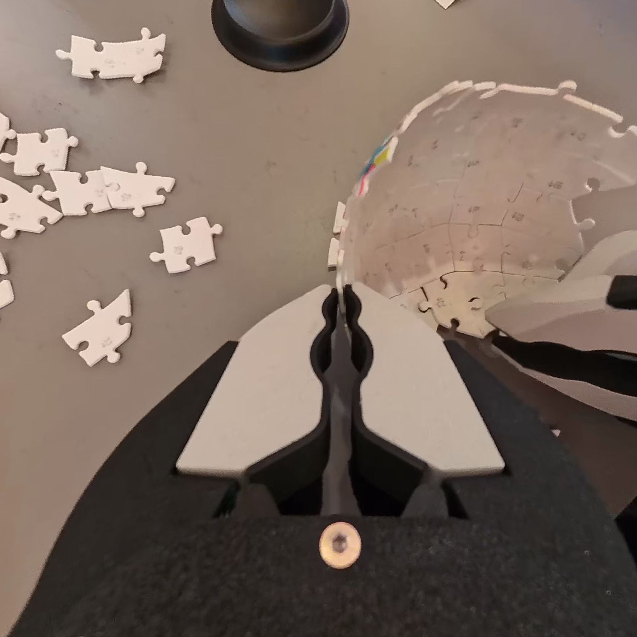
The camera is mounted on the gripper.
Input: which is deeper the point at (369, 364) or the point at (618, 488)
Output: The farther one is the point at (618, 488).
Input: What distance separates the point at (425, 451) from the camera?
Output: That's 6.5 centimetres.
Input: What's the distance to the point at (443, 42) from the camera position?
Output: Close to 21.9 centimetres.
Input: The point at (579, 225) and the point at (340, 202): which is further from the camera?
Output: It's the point at (340, 202).
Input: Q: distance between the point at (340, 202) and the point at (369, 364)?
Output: Best guess: 13.9 centimetres.
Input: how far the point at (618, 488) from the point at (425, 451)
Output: roughly 18.4 centimetres
